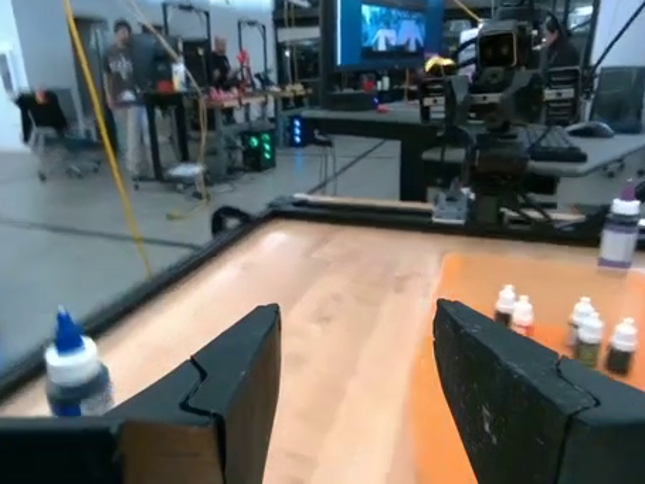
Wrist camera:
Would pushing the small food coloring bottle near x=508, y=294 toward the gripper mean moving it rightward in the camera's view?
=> No
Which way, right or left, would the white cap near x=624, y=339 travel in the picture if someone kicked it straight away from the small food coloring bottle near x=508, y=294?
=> Right
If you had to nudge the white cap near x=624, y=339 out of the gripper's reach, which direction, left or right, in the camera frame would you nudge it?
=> Right
